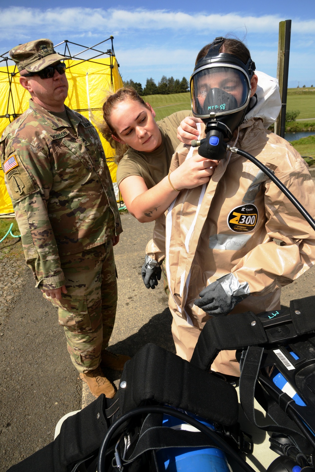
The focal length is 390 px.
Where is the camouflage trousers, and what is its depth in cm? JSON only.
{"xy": [88, 304], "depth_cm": 201.7}
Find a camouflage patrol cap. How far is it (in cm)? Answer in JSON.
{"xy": [35, 55], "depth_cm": 184.5}
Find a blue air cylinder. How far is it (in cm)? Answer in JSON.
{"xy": [286, 384], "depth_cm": 99.8}
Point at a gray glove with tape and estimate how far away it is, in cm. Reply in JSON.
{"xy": [222, 295], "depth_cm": 129.7}
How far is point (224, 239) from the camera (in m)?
1.36
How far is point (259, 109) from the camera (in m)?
1.31
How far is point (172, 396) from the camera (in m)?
0.98
